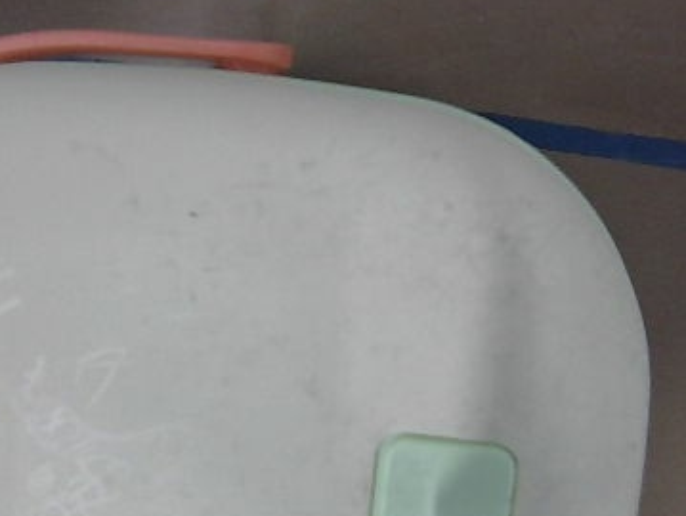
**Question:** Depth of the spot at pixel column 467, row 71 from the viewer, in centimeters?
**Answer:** 32.6

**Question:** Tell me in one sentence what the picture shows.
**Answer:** A scuffed, pale grey object with a rounded corner and a light green rectangular piece sits against a brownish background, with an orange strip at its top edge and a dark blue strip behind it.

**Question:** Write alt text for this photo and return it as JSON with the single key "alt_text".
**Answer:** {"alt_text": "Close-up of a pale, rounded surface with a light green button-like piece, an orange strip along the top edge and a dark blue strip behind it"}

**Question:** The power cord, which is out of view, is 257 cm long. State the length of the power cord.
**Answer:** 257 cm

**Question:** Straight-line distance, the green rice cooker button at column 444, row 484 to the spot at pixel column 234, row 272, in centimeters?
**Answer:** 5.5

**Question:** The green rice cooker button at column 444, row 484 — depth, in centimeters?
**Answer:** 16.1

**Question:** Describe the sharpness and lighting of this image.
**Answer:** Slightly soft focus, dim lighting

